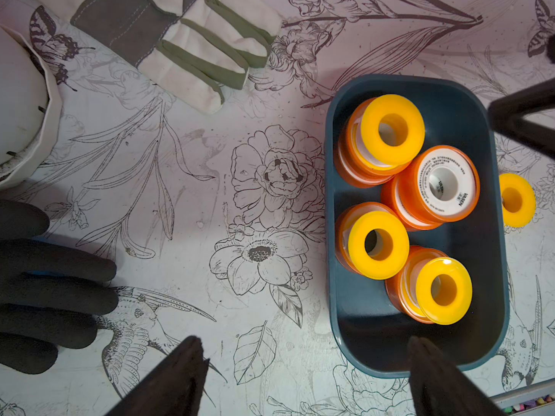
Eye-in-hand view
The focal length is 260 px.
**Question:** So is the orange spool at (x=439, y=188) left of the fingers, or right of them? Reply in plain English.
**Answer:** Easy: right.

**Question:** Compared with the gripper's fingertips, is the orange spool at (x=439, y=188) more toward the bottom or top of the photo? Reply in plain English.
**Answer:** The orange spool at (x=439, y=188) is nearer the top of the photo than the gripper's fingertips.

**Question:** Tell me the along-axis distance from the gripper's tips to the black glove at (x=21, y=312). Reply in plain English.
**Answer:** 3.6in in the pointing direction.

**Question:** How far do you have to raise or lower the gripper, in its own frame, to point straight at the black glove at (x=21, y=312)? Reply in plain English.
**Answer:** The TCP, moving up or down in the gripper's frame to center on the black glove at (x=21, y=312), needs to go 3.3in down.

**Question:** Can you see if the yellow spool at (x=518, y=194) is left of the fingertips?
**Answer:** no

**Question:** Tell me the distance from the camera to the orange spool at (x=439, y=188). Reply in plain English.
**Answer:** Its depth is about 10.8in.

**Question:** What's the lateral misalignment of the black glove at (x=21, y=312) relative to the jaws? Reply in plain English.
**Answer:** My estimate is 9.5in to the left.

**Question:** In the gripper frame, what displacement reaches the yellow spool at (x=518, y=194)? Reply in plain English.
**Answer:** The gripper should go 9.5in to the right, 1.3in down and 8.2in forward.

